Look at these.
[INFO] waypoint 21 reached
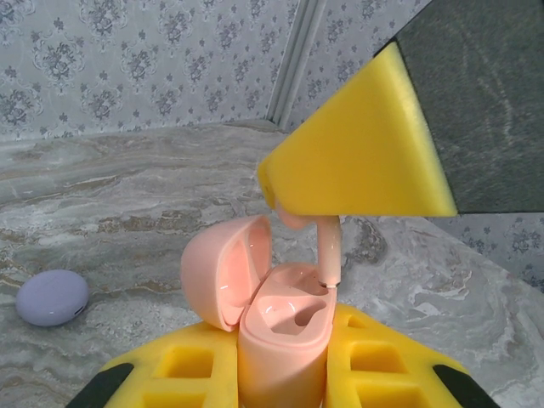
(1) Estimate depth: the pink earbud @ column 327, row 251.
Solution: 89 millimeters
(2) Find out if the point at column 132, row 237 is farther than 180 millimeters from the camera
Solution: yes
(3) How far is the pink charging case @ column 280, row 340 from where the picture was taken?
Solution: 67 millimeters
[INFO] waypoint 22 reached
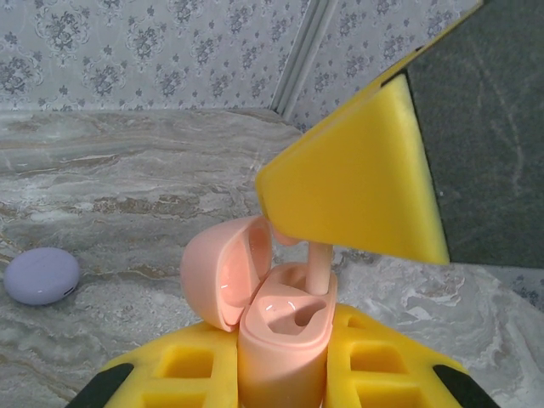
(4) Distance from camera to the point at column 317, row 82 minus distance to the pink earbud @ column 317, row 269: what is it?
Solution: 697 millimeters
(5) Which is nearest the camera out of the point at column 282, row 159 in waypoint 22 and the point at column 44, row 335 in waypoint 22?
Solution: the point at column 282, row 159 in waypoint 22
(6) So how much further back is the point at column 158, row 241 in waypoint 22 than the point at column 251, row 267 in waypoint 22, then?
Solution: 258 millimeters
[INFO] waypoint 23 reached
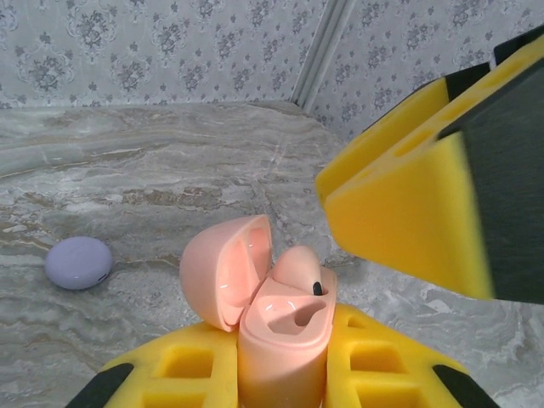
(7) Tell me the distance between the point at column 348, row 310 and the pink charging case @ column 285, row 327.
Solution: 17 millimeters
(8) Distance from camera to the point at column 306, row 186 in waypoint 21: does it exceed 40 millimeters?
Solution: yes
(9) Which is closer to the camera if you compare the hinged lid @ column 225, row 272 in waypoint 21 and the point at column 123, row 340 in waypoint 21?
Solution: the hinged lid @ column 225, row 272 in waypoint 21
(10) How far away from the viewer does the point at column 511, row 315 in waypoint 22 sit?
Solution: 479 millimeters
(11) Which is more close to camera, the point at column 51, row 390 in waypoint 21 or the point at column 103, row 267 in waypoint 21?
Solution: the point at column 51, row 390 in waypoint 21
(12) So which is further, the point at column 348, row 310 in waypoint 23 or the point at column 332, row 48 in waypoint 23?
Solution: the point at column 332, row 48 in waypoint 23
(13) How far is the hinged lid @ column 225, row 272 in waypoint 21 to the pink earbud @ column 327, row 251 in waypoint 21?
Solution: 29 millimeters
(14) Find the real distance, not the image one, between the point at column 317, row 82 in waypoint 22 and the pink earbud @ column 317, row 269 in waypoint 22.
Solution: 766 millimeters
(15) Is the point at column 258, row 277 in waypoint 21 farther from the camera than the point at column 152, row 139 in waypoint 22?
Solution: no
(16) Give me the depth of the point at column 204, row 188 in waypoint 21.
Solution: 483 millimeters
